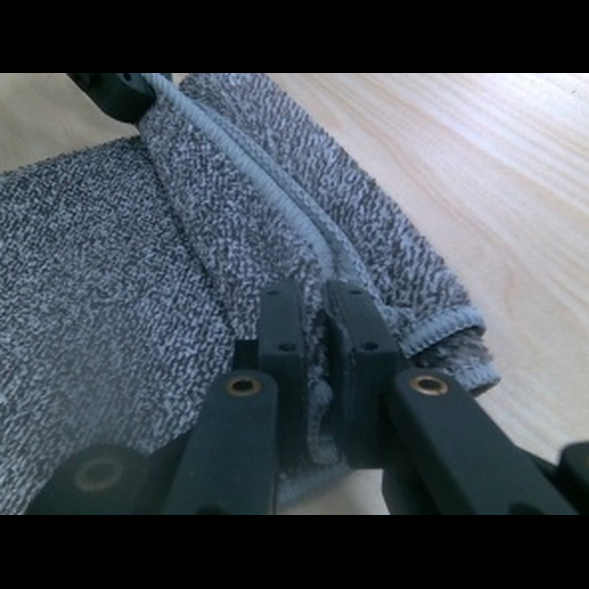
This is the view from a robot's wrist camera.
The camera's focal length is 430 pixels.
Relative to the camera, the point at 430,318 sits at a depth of 9.4 cm.
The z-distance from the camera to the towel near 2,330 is 11.4 cm.
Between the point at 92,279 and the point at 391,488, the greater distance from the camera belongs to the point at 92,279.
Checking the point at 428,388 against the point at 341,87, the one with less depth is the point at 428,388.
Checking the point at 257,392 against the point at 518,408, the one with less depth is the point at 257,392.
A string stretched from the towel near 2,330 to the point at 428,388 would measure 11.1 cm.
